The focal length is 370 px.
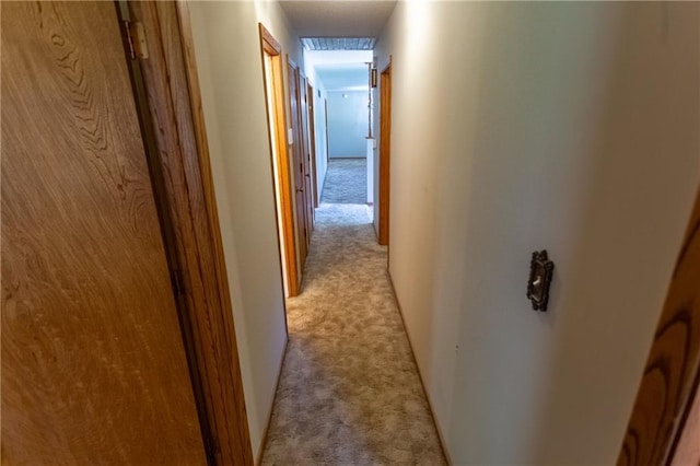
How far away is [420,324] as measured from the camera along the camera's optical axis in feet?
7.21

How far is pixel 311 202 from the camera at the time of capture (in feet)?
15.7

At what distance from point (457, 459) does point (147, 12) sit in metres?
1.92

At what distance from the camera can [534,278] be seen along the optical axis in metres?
0.88

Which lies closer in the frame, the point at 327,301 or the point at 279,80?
the point at 279,80

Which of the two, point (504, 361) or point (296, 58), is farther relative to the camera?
point (296, 58)

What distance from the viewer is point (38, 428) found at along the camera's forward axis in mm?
1262

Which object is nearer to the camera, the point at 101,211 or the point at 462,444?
the point at 101,211

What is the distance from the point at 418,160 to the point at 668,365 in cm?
175

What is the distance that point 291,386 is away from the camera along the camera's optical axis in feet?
7.21

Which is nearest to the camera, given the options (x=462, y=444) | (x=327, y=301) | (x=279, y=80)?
(x=462, y=444)

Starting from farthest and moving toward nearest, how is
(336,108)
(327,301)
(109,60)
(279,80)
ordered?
(336,108) → (327,301) → (279,80) → (109,60)

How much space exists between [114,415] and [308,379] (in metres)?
1.13

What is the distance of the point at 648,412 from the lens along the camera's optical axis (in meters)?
0.53

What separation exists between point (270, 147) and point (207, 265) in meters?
1.21

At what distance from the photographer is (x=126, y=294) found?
1.18 metres

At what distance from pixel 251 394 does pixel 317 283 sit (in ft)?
6.08

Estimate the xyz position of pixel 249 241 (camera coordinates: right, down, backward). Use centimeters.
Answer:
(-46, 4, -167)

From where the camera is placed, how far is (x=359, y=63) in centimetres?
696

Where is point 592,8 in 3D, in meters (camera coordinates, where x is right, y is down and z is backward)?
(0.43, -0.40, -0.65)

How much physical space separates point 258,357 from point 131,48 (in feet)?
4.49

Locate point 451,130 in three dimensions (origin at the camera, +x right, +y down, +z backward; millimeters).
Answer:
(415, -420, -1505)

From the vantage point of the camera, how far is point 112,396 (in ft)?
4.28
